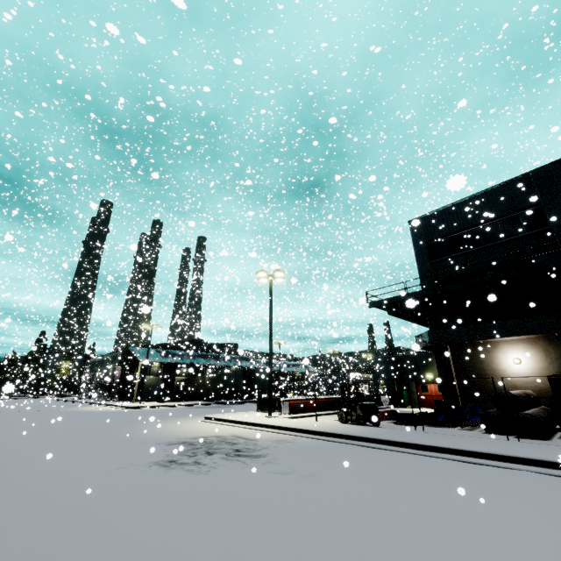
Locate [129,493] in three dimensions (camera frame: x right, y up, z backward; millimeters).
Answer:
(-3165, -4468, -5871)

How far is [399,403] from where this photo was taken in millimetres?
27516

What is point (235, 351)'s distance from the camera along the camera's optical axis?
188ft

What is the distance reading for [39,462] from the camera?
8492mm

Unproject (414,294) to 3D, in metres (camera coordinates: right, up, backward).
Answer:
(9.02, -0.98, -18.92)

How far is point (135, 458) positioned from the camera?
8828mm

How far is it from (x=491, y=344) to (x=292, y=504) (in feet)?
59.7

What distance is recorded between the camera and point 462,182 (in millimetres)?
2111

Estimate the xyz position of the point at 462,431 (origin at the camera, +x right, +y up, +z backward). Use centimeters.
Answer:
(839, -698, -1295)

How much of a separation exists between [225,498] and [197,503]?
565 millimetres

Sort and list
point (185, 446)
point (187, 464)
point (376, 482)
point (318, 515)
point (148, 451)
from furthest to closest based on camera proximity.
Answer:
point (185, 446) → point (148, 451) → point (187, 464) → point (376, 482) → point (318, 515)

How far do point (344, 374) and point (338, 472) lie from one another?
74874 millimetres

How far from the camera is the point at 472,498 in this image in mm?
5520

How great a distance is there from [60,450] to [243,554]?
403 inches

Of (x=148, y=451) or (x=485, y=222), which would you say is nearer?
(x=148, y=451)

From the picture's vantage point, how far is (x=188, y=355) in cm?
4794

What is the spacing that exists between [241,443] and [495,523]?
8.80 m

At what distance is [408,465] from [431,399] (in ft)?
73.7

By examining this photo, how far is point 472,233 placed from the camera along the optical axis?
20266 mm

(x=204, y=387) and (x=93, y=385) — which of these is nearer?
(x=204, y=387)

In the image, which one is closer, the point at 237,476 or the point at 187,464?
the point at 237,476

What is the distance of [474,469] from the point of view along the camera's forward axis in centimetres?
746

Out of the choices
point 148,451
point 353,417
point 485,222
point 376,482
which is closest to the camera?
point 376,482
